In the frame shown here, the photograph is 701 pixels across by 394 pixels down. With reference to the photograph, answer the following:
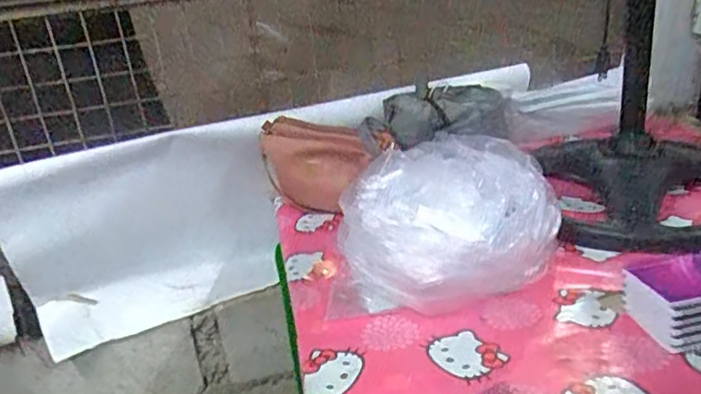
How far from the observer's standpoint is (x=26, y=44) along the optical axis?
3.207 feet

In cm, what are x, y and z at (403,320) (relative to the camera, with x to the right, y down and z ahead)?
(6.3, 14.7, 70.4)

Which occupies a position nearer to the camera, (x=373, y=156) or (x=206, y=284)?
(x=373, y=156)

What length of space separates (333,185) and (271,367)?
19.10 inches

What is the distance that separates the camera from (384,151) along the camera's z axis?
89.0 cm

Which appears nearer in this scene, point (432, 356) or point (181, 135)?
point (432, 356)

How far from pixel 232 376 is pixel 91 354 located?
11.10 inches

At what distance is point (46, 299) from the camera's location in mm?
1059

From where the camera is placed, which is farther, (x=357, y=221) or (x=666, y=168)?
(x=666, y=168)

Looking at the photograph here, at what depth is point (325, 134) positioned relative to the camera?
936 millimetres

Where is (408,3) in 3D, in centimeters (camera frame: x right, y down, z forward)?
(11.7, -39.4, 119.8)

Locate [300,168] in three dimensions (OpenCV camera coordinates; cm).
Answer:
(-8.5, -4.9, 99.7)

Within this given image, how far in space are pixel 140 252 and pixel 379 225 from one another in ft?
1.860

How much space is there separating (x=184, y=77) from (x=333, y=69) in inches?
14.59

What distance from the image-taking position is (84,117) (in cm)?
103.0

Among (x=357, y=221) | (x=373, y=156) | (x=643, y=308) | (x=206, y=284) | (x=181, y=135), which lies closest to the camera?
(x=643, y=308)

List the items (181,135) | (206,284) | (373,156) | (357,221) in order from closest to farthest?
(357,221), (373,156), (181,135), (206,284)

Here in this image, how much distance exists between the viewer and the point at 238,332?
1.210 meters

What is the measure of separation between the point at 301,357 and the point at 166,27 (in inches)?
25.31

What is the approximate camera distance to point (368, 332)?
2.273 feet

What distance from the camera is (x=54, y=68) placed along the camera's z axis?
100.7 centimetres

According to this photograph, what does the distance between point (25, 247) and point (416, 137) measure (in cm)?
69.4

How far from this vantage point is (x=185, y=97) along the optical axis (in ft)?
3.770
